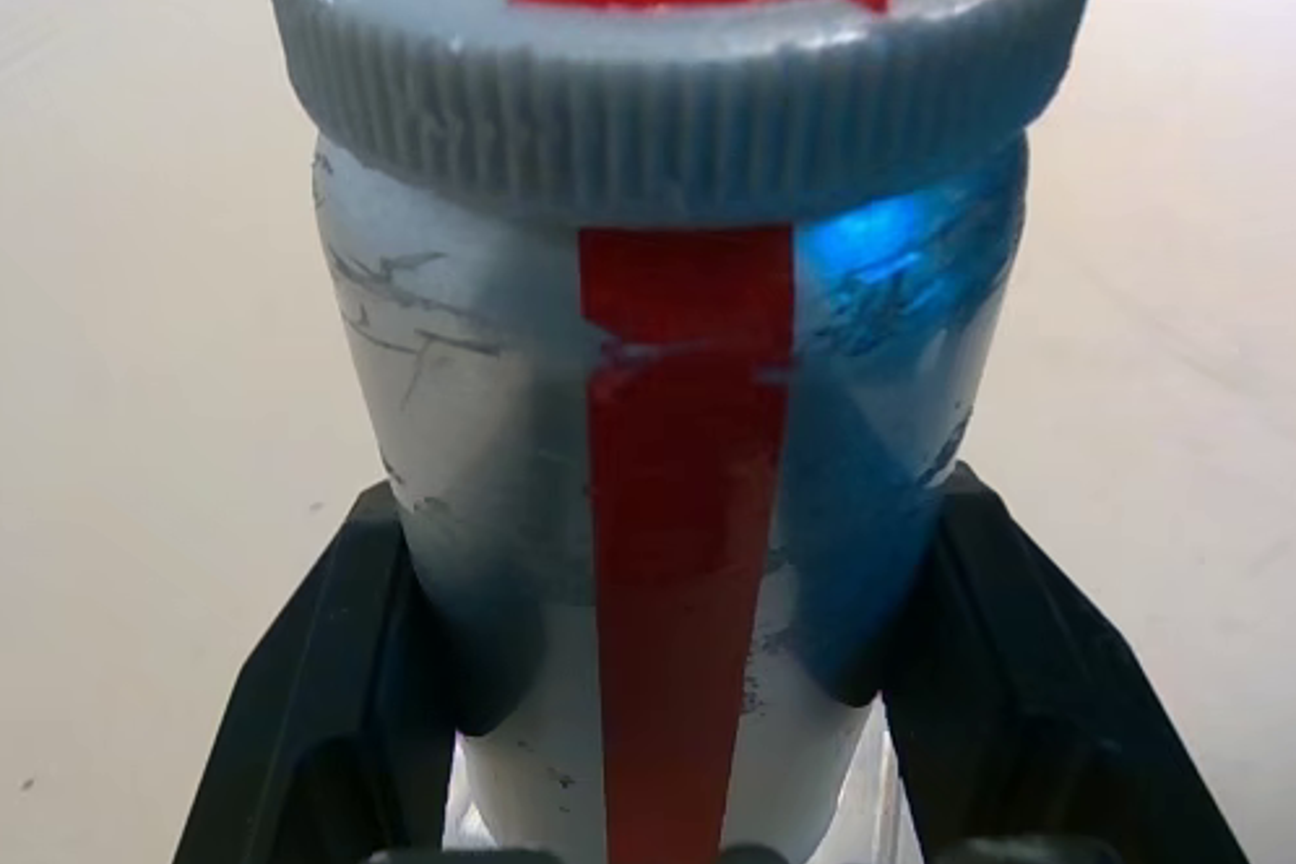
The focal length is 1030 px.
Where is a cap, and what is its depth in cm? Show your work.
Pixel: (685, 1)
Endpoints: (279, 20), (1076, 20)
Size in the image = 1076 - 279 = 797 px
Physical size ≈ 4.5 cm
Depth = focal length × physical size / size in the image = 1030 × 4.5 / 797 = 5.8 cm
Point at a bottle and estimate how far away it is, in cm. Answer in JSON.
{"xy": [675, 334], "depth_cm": 6.0}
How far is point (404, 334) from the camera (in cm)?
6.8
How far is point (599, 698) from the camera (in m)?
0.09
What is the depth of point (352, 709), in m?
0.08
